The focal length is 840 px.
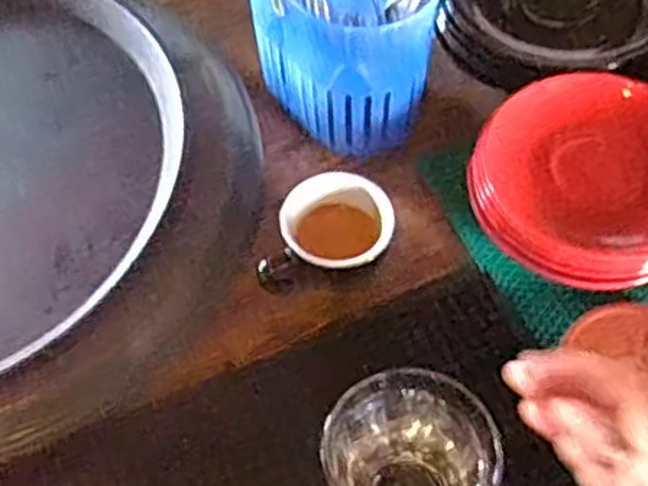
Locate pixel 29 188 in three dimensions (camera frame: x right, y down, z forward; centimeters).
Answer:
(-18.6, -3.4, 52.4)

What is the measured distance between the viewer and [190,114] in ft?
1.77

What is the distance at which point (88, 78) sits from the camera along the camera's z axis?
1.877ft

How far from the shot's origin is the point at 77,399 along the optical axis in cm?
48.2

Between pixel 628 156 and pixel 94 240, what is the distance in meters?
0.32

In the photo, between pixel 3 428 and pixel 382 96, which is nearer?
pixel 3 428

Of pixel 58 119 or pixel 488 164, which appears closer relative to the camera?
pixel 488 164

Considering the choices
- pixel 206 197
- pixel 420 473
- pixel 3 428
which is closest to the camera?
pixel 420 473

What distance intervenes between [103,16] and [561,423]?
41.1 cm

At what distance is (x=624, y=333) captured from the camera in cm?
49.0

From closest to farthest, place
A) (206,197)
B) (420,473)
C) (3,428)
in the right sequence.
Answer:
1. (420,473)
2. (3,428)
3. (206,197)

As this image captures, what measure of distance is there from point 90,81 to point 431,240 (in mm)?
255

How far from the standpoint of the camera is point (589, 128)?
1.644 feet

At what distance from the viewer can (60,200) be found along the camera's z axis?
0.52 meters

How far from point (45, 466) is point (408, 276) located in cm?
25.7

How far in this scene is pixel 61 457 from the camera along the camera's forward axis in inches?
20.51

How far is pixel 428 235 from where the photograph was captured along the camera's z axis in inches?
21.16

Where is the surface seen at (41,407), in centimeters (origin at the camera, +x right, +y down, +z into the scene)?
(-16.3, 9.5, 47.7)

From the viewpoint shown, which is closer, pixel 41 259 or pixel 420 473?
pixel 420 473

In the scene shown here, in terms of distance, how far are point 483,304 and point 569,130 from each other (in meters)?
0.11

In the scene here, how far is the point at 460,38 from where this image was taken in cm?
59.2

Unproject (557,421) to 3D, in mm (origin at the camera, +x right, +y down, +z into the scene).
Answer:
(113, 87, 409)

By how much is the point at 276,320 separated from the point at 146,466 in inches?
4.81
